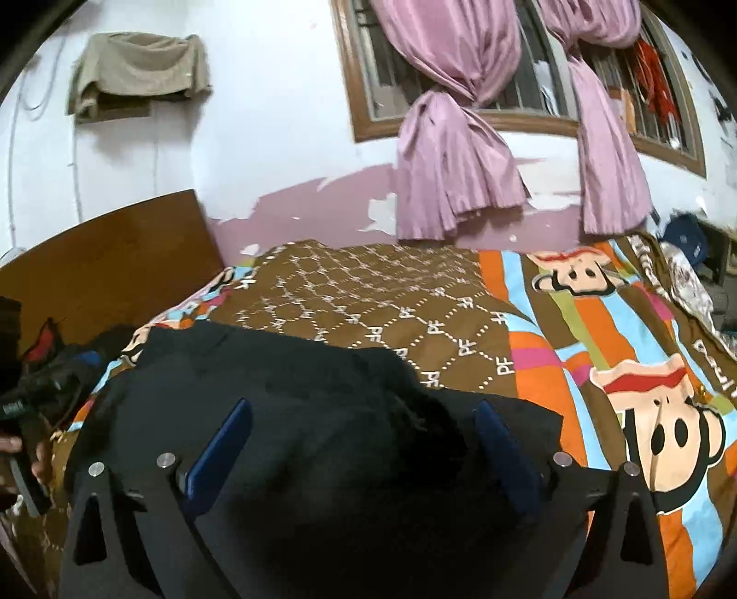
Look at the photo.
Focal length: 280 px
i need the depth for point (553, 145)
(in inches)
28.2in

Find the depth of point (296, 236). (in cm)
122.3cm

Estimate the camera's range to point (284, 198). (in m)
1.144m

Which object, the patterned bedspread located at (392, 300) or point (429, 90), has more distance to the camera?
point (429, 90)

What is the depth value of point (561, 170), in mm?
749mm

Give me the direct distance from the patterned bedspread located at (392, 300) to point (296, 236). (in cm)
82.8cm

